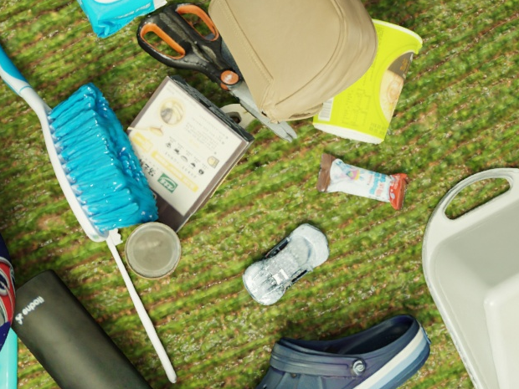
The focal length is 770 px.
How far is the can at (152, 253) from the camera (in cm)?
77.3
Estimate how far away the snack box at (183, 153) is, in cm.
82.2
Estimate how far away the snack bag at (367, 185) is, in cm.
86.3
